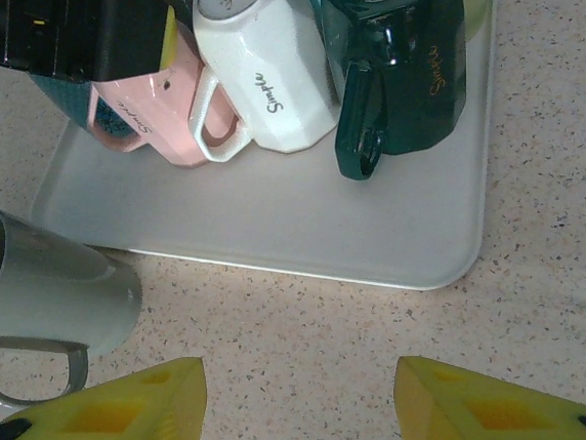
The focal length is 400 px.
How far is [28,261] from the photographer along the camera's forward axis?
219mm

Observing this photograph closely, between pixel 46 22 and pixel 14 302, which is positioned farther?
pixel 14 302

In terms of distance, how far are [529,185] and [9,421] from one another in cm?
27.2

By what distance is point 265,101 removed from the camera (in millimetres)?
262

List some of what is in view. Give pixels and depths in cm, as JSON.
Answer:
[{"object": "white tray", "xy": [302, 224], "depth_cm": 28.5}, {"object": "grey mug", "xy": [46, 275], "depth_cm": 22.8}]

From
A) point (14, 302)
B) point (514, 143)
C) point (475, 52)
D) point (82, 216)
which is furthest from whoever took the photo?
point (82, 216)

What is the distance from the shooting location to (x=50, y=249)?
239 mm

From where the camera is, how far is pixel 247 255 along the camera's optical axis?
29.0cm

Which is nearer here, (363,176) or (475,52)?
(363,176)

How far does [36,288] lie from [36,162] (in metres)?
0.25

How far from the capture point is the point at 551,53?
0.28 metres

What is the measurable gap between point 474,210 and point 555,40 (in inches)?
5.55

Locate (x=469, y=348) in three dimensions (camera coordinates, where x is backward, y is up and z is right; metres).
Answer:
(-0.225, -0.073, 0.100)

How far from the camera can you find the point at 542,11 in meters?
0.29

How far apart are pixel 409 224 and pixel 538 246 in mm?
75

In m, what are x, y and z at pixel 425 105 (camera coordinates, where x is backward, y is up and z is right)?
(-0.238, 0.068, 0.079)

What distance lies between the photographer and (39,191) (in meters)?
0.38

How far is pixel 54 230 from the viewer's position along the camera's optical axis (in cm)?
36.1
